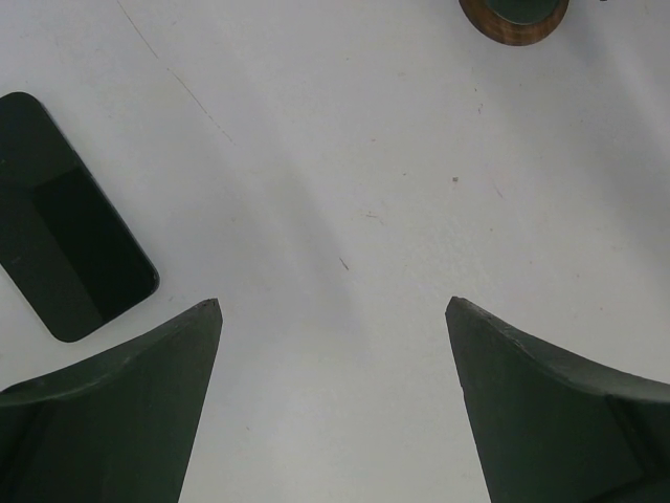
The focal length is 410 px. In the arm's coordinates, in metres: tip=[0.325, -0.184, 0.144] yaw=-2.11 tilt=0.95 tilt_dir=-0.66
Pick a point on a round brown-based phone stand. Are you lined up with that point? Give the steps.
Round brown-based phone stand: at (510, 21)
Going straight down, the gripper lands at: (304, 293)
Gap right in the image ≈ 0.158 m
Gap up in the image ≈ 0.204 m
Image right, in the arm's axes = (cos(yaw), sin(yaw)) = (cos(-2.11), sin(-2.11)) = (-0.513, -0.858)
Image up, in the arm's axes = (-sin(yaw), cos(yaw)) = (0.858, -0.513)
Move = gap right × image right + gap up × image up = 0.158 × (-0.513, -0.858) + 0.204 × (0.858, -0.513) = (0.094, -0.240) m
Goal = tip + move = (0.325, -0.184) + (0.094, -0.240) = (0.419, -0.424) m
Length of the move = √(0.094² + (-0.240)²) = 0.258 m
Lined up (within 0.02 m)? 0.258 ≥ 0.02, so no
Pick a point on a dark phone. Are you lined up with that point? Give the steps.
Dark phone: at (70, 254)
Going straight down, the gripper lands at: (304, 293)
Gap right in the image ≈ -0.145 m
Gap up in the image ≈ 0.026 m
Image right, in the arm's axes = (cos(yaw), sin(yaw)) = (cos(-2.11), sin(-2.11)) = (-0.513, -0.858)
Image up, in the arm's axes = (-sin(yaw), cos(yaw)) = (0.858, -0.513)
Move = gap right × image right + gap up × image up = -0.145 × (-0.513, -0.858) + 0.026 × (0.858, -0.513) = (0.097, 0.111) m
Goal = tip + move = (0.325, -0.184) + (0.097, 0.111) = (0.422, -0.073) m
Length of the move = √(0.097² + 0.111²) = 0.147 m
Lined up (within 0.02 m)? 0.147 ≥ 0.02, so no
